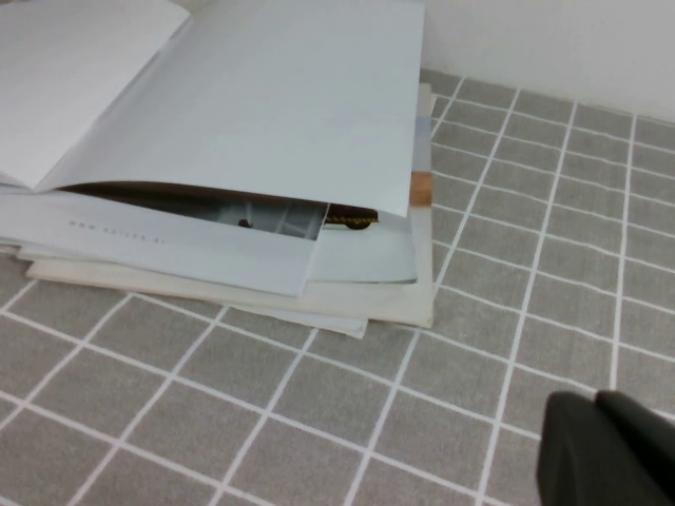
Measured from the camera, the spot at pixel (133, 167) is 36.4 cm away.
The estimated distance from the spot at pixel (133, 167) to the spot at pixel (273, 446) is 18.2 cm.
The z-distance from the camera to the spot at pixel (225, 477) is 26.7 cm.
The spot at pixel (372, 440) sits 28.5 cm from the camera.
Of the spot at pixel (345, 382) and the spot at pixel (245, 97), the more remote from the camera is the spot at pixel (245, 97).
